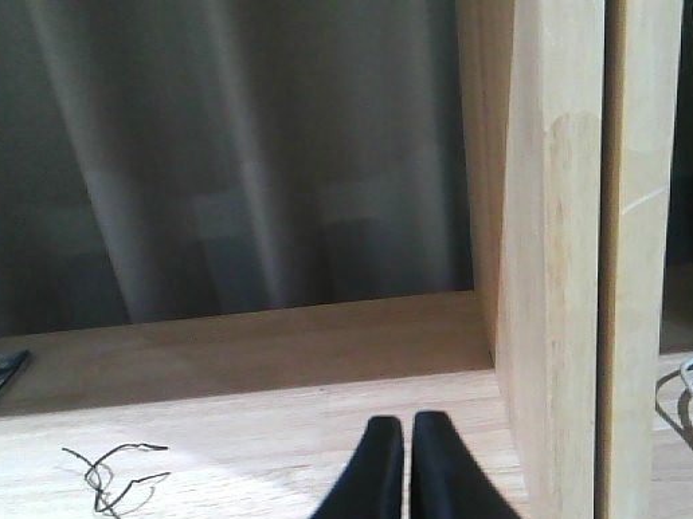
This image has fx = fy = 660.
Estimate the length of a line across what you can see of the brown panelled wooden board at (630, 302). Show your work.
Physical size ≈ 2.0 cm
Edges: (600, 301), (659, 303)
Size in pixels = √((659 − 600)² + (303 − 301)²) = 59 px
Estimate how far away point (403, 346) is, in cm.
48.8
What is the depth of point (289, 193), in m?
0.612
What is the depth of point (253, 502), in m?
0.351
